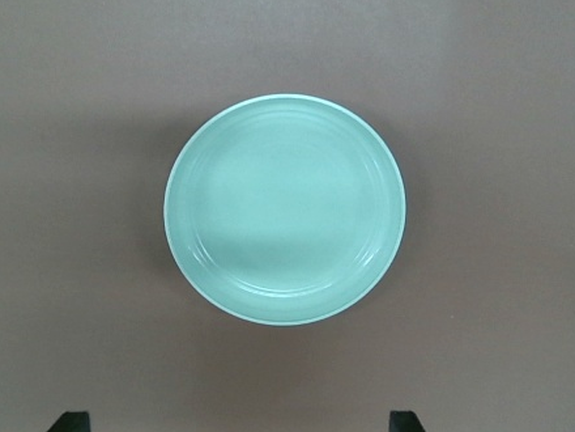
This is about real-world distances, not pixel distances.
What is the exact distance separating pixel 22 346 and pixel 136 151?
0.721 ft

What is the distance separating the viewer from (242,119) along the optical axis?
1.320 feet

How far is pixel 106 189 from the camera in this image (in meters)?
0.425

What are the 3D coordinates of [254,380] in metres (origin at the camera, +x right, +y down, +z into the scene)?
(-0.033, 0.160, 0.489)

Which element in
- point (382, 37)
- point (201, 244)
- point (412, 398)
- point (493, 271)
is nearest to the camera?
point (382, 37)

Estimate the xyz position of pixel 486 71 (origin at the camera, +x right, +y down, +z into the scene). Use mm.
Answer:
(161, -117, 415)

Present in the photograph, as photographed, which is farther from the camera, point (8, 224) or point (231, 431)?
point (231, 431)

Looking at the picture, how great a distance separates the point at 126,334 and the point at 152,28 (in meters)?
0.270

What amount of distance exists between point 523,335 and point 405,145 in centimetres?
22.5

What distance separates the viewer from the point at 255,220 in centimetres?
43.7

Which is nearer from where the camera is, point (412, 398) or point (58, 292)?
point (58, 292)

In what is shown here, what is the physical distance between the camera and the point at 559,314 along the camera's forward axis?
48.6 cm

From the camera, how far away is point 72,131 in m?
0.410

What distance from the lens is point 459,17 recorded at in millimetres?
402

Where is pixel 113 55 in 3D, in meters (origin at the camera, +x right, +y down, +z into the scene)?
(-0.137, -0.125, 0.395)

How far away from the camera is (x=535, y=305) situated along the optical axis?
0.481 m

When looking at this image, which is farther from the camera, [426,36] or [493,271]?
[493,271]

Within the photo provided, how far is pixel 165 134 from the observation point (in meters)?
0.415

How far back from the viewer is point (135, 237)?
0.439 meters

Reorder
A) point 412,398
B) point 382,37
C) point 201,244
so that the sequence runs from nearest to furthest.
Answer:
1. point 382,37
2. point 201,244
3. point 412,398

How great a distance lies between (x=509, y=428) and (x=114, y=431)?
0.405m

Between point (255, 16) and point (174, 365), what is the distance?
1.051ft

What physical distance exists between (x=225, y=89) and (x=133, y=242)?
154 mm
